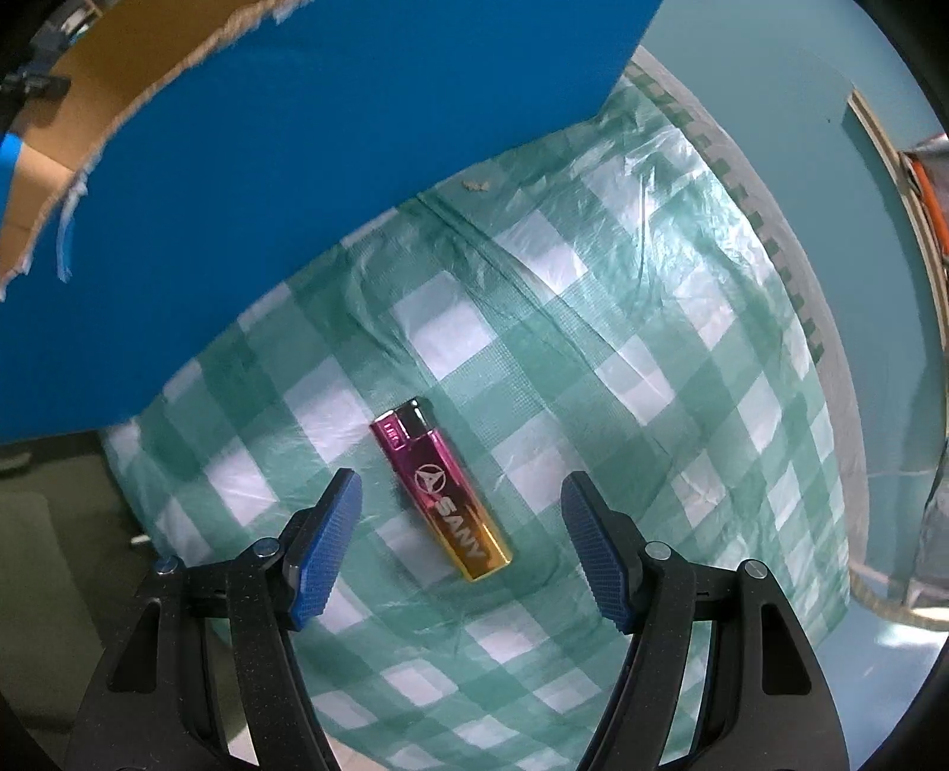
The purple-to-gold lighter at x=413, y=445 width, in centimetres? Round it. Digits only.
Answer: 2
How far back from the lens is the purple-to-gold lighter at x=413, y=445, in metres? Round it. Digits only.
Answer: 0.14
